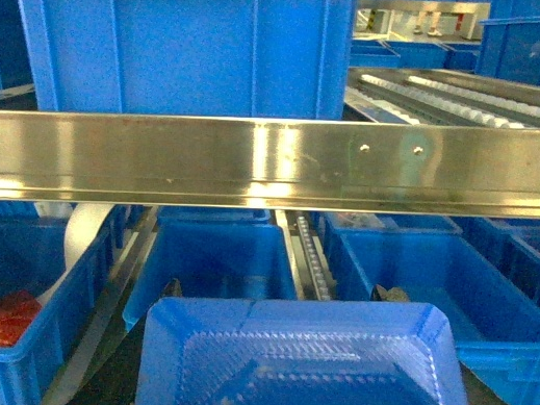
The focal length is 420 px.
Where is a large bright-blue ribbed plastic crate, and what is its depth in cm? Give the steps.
Position in the image: (146, 31)
Edge pixels: (25, 26), (349, 36)
Size in pixels = √((349 − 25)² + (36 − 26)²) = 324 px
Physical size ≈ 30.5 cm
Depth = focal length × physical size ÷ size in pixels = 420 × 30.5 ÷ 324 = 39.5 cm
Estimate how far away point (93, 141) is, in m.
0.422
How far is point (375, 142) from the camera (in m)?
0.435
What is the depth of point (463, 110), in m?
0.744
